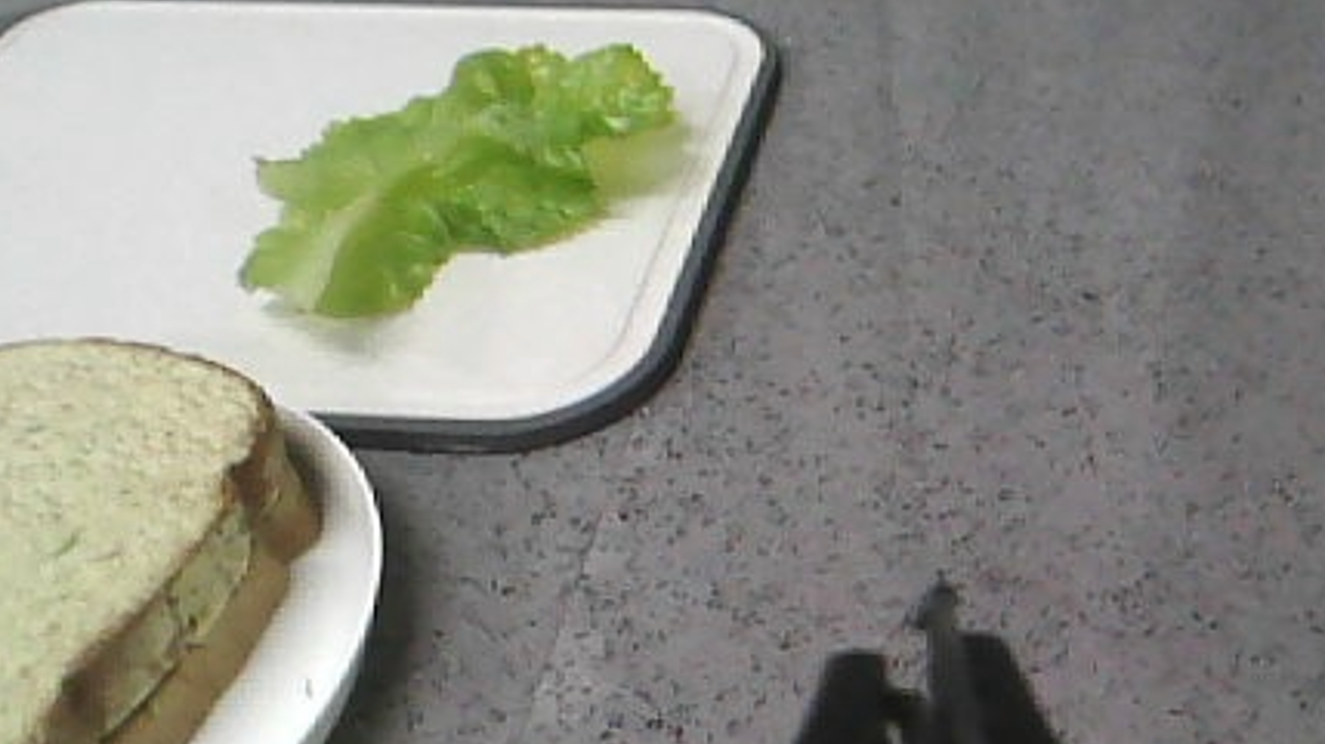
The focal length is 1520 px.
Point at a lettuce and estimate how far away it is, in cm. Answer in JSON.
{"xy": [480, 165], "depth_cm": 47.6}
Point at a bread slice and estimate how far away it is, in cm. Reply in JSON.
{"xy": [115, 507], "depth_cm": 34.2}
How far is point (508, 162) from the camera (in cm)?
47.3
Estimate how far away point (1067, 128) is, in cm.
52.2
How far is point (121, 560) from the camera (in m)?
0.330
